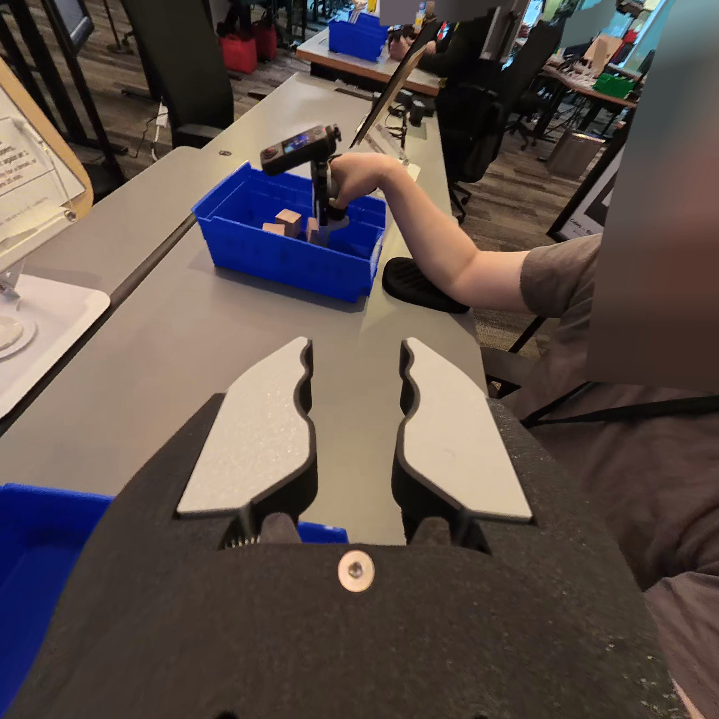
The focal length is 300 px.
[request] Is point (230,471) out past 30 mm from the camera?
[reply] Yep.
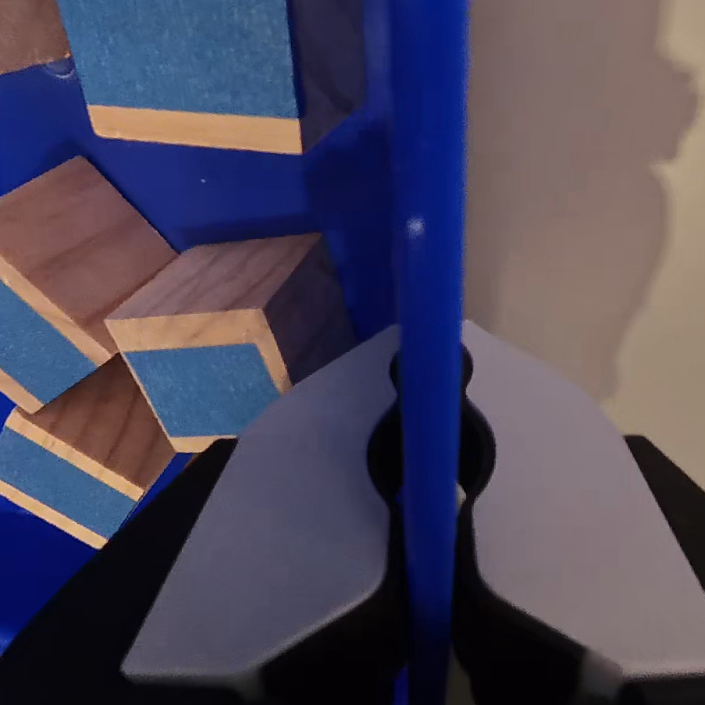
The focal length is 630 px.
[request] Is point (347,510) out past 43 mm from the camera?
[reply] Yep.
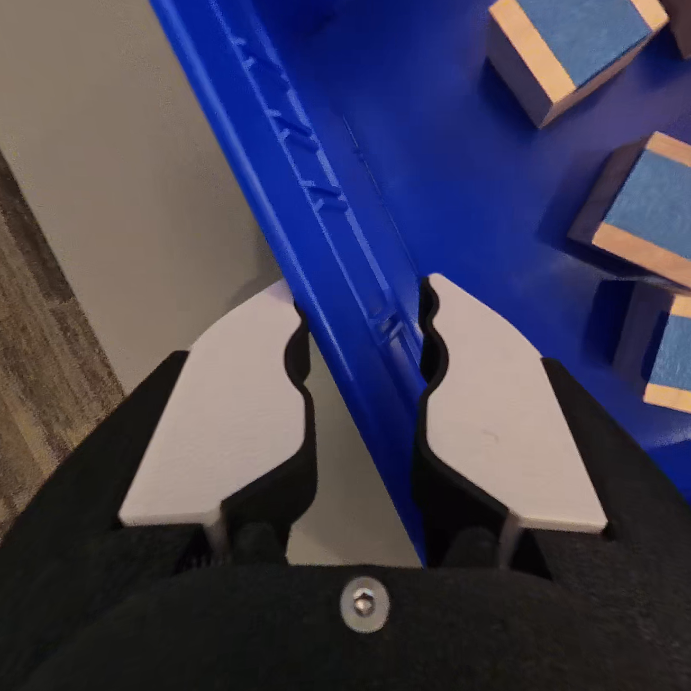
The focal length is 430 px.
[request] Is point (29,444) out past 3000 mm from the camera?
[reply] Nope.
